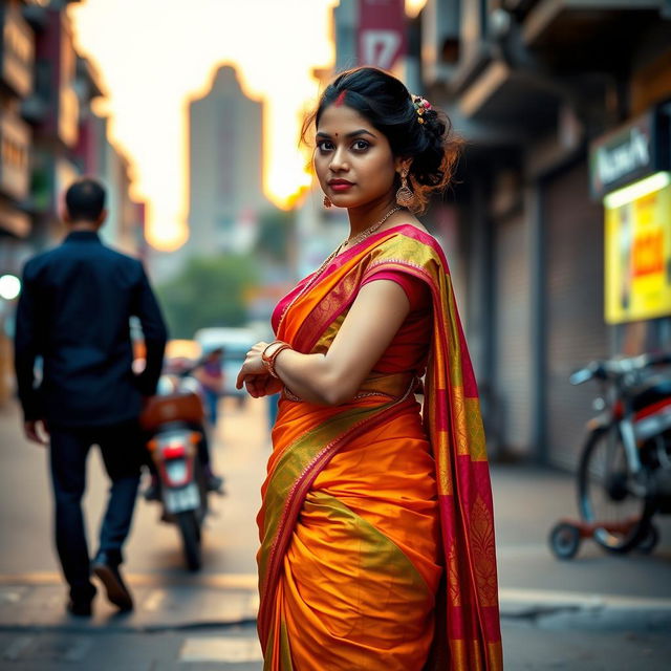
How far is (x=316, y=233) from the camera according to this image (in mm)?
62469

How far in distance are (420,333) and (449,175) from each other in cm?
40

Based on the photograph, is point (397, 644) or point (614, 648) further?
point (614, 648)

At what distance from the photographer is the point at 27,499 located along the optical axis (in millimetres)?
10445

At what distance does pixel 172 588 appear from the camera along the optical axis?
6.08 m

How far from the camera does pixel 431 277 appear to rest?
2.52m

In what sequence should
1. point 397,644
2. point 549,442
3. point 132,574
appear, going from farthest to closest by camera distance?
1. point 549,442
2. point 132,574
3. point 397,644

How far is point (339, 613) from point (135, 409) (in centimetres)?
317

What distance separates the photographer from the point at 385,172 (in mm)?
2598

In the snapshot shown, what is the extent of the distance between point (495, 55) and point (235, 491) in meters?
4.74

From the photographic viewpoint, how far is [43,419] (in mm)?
5359

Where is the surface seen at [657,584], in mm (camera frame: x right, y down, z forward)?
(1609, 1242, 5977)

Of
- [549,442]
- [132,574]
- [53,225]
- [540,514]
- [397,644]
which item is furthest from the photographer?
[53,225]

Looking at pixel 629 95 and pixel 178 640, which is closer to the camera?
pixel 178 640

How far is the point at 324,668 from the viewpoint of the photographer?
2459 mm

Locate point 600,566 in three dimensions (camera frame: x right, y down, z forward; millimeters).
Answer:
(1438, 1256, 6508)

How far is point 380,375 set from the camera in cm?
258

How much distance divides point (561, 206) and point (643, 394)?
6488mm

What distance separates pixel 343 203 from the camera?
8.50 feet

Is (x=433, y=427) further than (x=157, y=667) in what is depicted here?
No

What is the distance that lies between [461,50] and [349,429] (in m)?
13.2

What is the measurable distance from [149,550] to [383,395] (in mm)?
5219

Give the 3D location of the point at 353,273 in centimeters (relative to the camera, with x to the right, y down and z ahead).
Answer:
(4, -13, 256)
